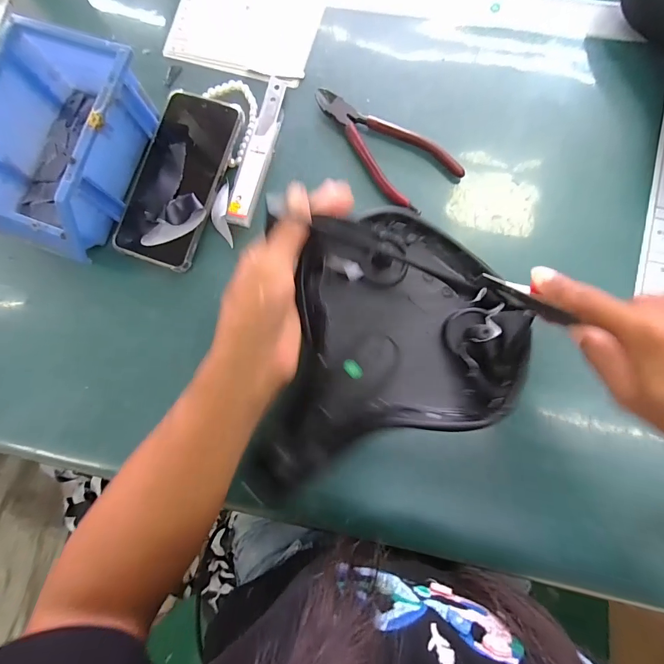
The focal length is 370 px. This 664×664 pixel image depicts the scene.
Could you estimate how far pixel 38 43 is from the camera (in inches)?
12.24

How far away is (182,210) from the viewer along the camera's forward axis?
331 mm

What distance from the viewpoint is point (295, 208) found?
23.0cm

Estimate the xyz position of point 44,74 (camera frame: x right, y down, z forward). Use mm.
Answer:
(-277, -247, 333)

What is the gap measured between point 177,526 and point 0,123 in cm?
38.2

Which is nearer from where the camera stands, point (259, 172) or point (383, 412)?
point (383, 412)

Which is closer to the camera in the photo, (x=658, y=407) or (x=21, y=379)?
(x=658, y=407)

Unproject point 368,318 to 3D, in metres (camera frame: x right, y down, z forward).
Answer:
(0.028, -0.011, 0.292)

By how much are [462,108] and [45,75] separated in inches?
15.95

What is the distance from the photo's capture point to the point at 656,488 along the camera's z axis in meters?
0.313

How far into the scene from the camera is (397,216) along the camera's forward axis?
302 millimetres

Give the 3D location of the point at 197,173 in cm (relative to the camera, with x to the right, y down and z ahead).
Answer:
(-12.6, -14.9, 33.7)

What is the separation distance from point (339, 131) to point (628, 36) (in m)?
0.287

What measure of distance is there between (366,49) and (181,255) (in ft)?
0.919

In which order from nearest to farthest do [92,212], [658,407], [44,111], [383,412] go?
[658,407]
[383,412]
[92,212]
[44,111]

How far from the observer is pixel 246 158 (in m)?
0.346

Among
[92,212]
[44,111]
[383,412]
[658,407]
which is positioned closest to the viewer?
[658,407]

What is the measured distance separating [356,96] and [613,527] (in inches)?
17.75

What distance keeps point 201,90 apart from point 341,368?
1.024 ft

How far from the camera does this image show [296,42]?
37.2 cm

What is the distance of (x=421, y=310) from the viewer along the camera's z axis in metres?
0.297

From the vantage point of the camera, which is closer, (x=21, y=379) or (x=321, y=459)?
(x=321, y=459)

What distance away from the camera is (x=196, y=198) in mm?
332
